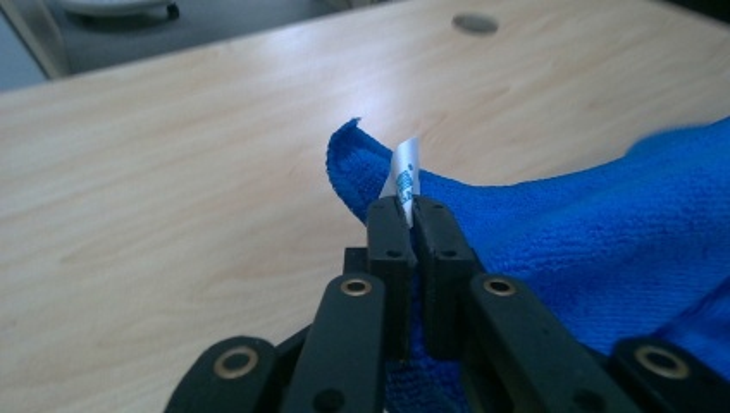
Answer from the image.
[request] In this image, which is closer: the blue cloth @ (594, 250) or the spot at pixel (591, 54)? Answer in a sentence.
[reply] For the blue cloth @ (594, 250) versus the spot at pixel (591, 54), closer to the camera is the blue cloth @ (594, 250).
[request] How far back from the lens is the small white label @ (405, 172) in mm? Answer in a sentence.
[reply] Relative to the camera, the small white label @ (405, 172) sits at a depth of 127mm.
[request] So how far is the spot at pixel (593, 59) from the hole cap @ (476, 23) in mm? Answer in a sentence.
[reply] The segment joining the spot at pixel (593, 59) and the hole cap @ (476, 23) has a length of 119mm.
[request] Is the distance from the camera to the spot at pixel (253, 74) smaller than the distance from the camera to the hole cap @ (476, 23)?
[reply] yes
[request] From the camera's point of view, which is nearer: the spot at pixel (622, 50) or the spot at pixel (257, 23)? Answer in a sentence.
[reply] The spot at pixel (622, 50) and the spot at pixel (257, 23) differ in depth, and the closer of them is the spot at pixel (622, 50).
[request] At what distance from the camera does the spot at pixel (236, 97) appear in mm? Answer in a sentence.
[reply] The z-distance from the camera to the spot at pixel (236, 97) is 286mm.
